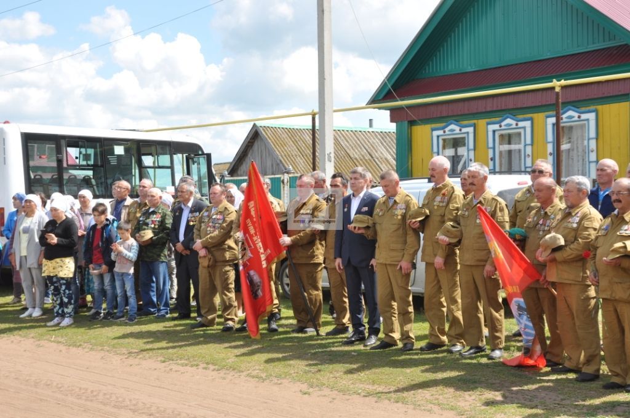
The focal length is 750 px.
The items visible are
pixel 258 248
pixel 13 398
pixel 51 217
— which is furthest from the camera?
pixel 51 217

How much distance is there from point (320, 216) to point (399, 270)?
1.59m

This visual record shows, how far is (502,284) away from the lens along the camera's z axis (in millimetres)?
7691

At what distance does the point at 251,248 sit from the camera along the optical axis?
32.7 feet

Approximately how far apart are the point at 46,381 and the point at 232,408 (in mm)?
2369

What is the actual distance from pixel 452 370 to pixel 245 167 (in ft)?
116

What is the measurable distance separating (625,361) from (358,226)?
337cm

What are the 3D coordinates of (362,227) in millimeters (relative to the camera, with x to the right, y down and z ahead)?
(563, 224, 9023)

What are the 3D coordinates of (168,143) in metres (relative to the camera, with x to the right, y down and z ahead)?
(-3.56, -1.60, 18.39)

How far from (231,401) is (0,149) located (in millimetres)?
10459

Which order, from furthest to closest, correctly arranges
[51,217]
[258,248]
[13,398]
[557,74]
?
[557,74] > [51,217] > [258,248] > [13,398]

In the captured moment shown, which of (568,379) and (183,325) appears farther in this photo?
(183,325)

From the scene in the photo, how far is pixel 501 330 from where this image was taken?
8172mm

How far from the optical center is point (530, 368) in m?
7.61

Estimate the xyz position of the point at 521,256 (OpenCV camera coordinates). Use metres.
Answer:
(2.08, 0.48, 7.61)

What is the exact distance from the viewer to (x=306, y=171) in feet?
128

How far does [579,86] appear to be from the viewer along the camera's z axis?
1677cm

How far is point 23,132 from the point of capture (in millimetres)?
15469

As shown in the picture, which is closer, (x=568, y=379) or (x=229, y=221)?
(x=568, y=379)

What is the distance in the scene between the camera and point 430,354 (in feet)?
27.6

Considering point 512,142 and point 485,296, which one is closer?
point 485,296

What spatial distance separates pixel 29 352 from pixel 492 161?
41.5ft

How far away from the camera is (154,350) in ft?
30.1
